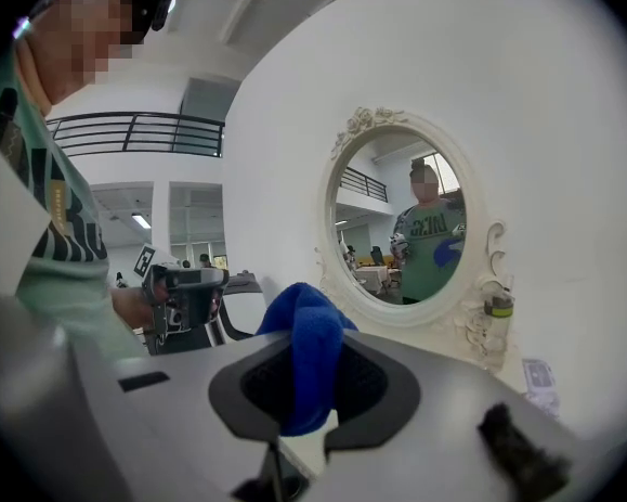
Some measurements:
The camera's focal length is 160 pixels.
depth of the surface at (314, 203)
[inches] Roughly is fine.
Maybe 28in.
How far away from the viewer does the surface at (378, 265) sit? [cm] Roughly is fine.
Estimated at 53cm.
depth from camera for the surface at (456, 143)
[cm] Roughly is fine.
27cm from the camera.
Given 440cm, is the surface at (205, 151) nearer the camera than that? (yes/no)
Yes
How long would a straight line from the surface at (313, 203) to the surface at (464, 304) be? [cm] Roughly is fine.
I get 66cm.
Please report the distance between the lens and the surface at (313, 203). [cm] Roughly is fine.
Close to 72cm.
